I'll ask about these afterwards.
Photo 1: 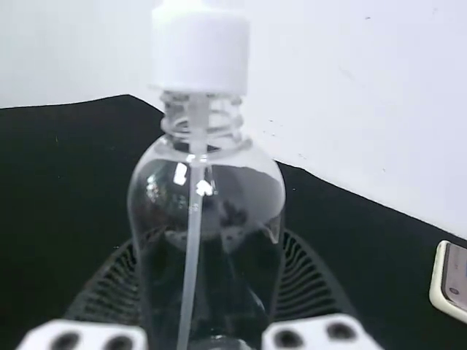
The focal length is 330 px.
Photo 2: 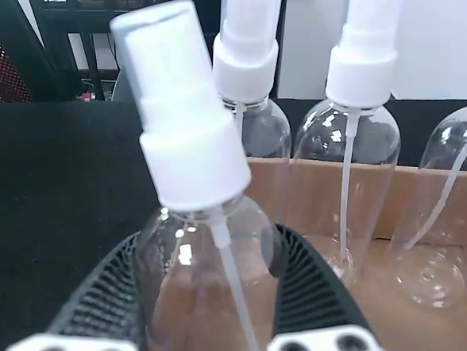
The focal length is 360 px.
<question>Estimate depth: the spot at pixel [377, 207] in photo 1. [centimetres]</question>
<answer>29.1 cm</answer>
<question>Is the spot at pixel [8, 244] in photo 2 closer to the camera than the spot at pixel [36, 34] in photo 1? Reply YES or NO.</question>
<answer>YES</answer>
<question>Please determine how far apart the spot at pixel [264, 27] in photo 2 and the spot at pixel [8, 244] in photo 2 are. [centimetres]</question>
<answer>18.9 cm</answer>
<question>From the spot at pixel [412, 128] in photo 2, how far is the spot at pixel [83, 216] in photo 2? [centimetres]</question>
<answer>24.8 cm</answer>
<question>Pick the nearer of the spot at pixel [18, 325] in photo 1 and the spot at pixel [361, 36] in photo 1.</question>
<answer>The spot at pixel [18, 325] in photo 1</answer>
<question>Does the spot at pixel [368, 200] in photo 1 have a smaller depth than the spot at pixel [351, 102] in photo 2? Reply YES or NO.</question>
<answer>NO</answer>
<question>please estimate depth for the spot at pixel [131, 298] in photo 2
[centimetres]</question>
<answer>9.7 cm</answer>
